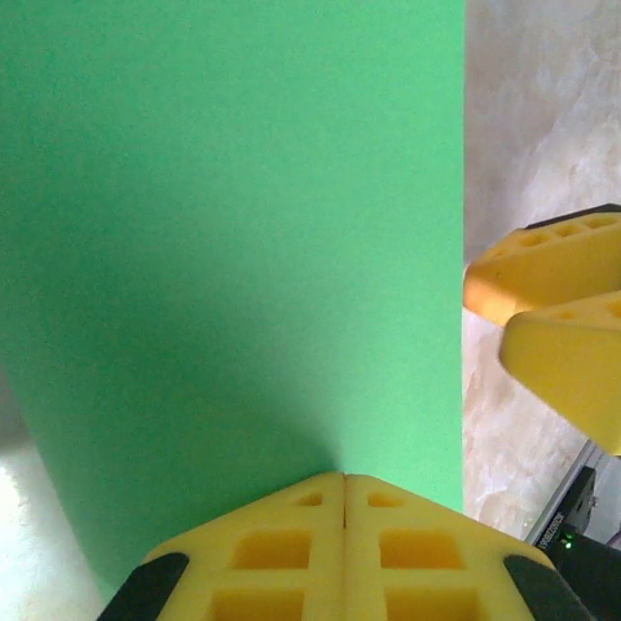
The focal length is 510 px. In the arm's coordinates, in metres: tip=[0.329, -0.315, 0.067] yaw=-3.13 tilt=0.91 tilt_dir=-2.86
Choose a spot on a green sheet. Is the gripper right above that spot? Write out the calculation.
Green sheet: pixel (198, 197)
Spot straight below the gripper: (303, 480)
Offset right in the image ≈ -0.015 m
Offset up in the image ≈ 0.054 m
Image right, in the arm's axes = (cos(yaw), sin(yaw)) = (cos(-3.13), sin(-3.13)) = (-1.000, -0.012)
Image up, in the arm's axes = (-sin(yaw), cos(yaw)) = (0.012, -1.000)
Move = offset right × image right + offset up × image up = -0.015 × (-1.000, -0.012) + 0.054 × (0.012, -1.000) = (0.016, -0.054) m
Goal = tip + move = (0.329, -0.315) + (0.016, -0.054) = (0.345, -0.369) m
Distance to move = √(0.016² + (-0.054)²) = 0.056 m
Lined up (within 0.02 m)? 0.056 ≥ 0.02, so no
